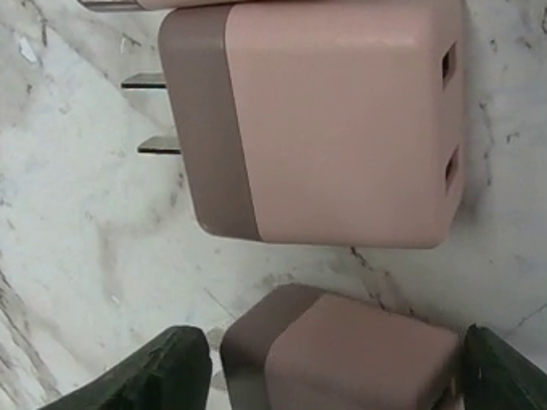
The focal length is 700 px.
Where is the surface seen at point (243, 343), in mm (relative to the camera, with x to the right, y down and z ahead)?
(-6, 28, 142)

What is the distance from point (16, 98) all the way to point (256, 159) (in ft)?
0.267

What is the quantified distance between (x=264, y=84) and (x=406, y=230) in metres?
0.032

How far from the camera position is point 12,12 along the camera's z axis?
16.1 centimetres

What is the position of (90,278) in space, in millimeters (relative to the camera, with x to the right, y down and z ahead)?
(-48, 20, 191)

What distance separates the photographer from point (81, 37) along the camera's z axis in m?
0.156

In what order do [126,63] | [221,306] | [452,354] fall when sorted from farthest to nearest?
[221,306]
[126,63]
[452,354]

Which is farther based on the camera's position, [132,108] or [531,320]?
[132,108]

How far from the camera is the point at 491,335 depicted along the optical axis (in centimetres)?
12.6

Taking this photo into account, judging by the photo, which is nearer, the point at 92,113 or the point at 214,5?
the point at 214,5

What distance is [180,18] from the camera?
0.114m

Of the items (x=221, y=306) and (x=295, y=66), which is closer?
(x=295, y=66)

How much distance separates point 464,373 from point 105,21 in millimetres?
103

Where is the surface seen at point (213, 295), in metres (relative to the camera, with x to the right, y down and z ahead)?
(-0.014, 0.022, 0.174)

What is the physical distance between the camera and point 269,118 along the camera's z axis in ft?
0.369

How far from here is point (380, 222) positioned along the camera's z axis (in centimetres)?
11.4

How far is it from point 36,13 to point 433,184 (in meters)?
0.098

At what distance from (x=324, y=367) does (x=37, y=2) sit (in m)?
0.098

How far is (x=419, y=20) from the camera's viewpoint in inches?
3.99

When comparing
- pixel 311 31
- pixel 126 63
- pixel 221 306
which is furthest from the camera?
pixel 221 306

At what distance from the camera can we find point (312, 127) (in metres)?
0.111

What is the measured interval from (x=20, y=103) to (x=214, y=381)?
0.277 ft

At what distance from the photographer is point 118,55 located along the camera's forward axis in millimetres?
154
